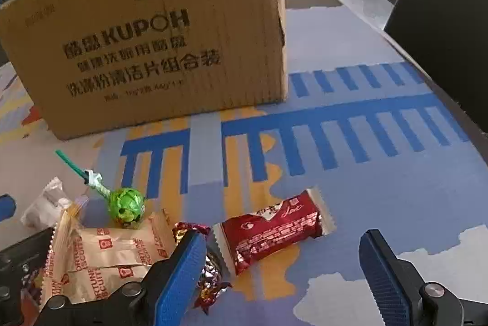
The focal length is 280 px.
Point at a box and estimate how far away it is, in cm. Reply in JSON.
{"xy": [161, 40], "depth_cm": 16.4}
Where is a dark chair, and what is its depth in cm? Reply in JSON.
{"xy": [465, 26], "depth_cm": 46.0}
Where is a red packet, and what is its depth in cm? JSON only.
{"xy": [274, 231], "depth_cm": 13.7}
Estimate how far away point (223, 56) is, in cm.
18.3
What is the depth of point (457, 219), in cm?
15.0
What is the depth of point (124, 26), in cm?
14.9
